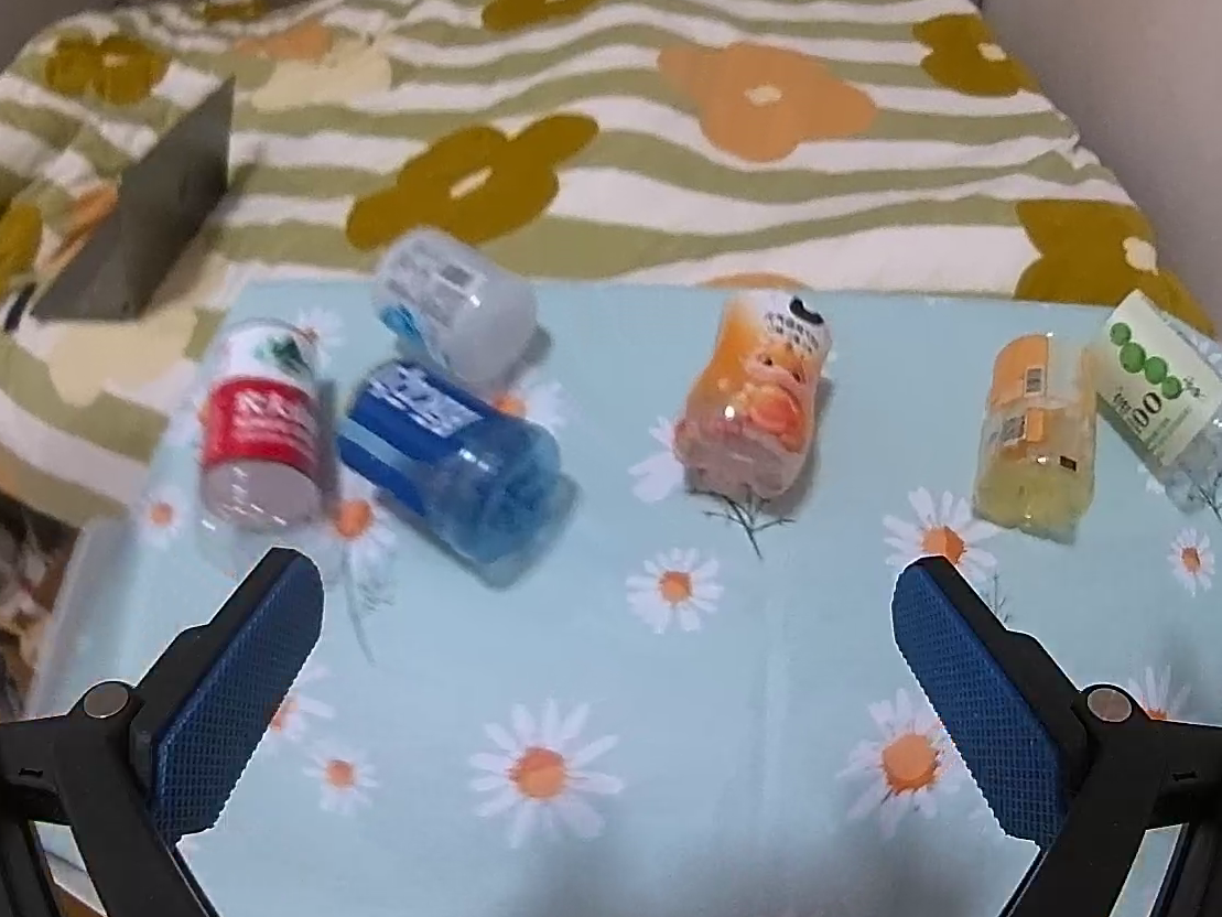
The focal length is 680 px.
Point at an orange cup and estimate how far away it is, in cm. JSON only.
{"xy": [760, 395], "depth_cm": 27.6}
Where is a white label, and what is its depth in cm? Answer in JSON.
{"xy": [457, 306], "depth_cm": 32.1}
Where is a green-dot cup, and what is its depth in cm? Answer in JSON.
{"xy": [1168, 389], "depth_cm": 26.7}
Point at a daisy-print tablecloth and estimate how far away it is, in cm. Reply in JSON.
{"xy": [672, 791], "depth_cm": 23.1}
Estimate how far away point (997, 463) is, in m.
0.268
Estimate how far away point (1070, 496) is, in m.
0.251
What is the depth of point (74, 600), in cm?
25.2
